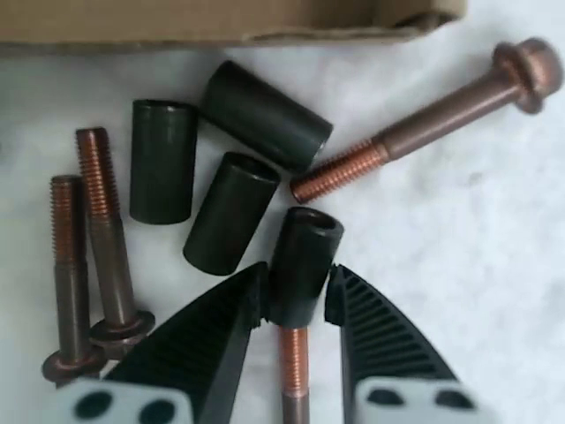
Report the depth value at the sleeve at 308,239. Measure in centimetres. Its depth is about 11.2 centimetres.
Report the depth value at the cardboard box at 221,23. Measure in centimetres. Its depth is about 10.8 centimetres.
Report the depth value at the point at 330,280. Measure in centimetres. Its depth is about 12.0 centimetres.
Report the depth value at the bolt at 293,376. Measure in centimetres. Its depth is about 13.7 centimetres.
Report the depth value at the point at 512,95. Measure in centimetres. Its depth is about 10.1 centimetres.
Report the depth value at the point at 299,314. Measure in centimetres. Its depth is about 12.1 centimetres.
